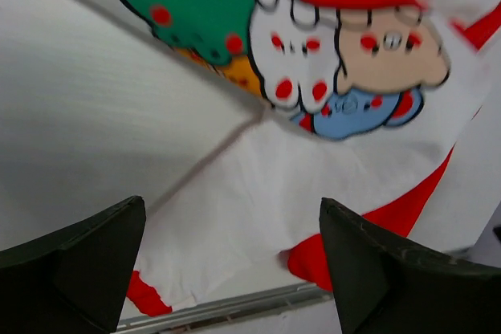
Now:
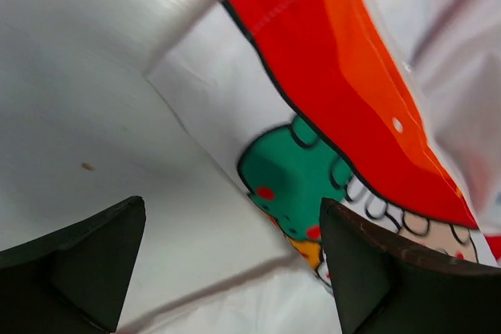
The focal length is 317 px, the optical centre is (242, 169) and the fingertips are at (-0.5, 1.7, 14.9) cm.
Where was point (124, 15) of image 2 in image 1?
out of view
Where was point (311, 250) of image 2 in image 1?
[244, 71]
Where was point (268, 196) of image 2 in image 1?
[165, 18]
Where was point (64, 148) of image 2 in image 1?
out of view
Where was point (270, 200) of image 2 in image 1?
[169, 23]
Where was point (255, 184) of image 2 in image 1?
[147, 9]
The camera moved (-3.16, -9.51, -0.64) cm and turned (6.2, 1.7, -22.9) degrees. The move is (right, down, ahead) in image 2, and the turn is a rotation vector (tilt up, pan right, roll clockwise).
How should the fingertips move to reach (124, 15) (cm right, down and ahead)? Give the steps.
Same point in image 1: out of view, so can't triangulate
Estimated depth ≈ 13.8 cm
Right of the camera = (x - centre x) × depth / focal length = (124 - 242) × 13.8 / 317 = -5.1 cm
Down from the camera = (y - centre y) × depth / focal length = (15 - 169) × 13.8 / 317 = -6.7 cm
From the fingertips = (right, down, depth) - fingertips = (-5.1, -6.7, 13.8) - (-0.5, 1.7, 14.9) = (-4.6, -8.4, -1.1) cm
Would closing now pinch that exact spot? no
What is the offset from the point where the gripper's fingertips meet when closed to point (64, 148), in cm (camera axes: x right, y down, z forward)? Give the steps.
Same point in image 1: out of view, so can't triangulate
Estimated depth ≈ 15.9 cm
Right of the camera = (x - centre x) × depth / focal length = (64 - 242) × 15.9 / 317 = -8.9 cm
Down from the camera = (y - centre y) × depth / focal length = (148 - 169) × 15.9 / 317 = -1.1 cm
From the fingertips = (right, down, depth) - fingertips = (-8.9, -1.1, 15.9) - (-0.5, 1.7, 14.9) = (-8.4, -2.8, 1.0) cm
Would closing now pinch that exact spot? no
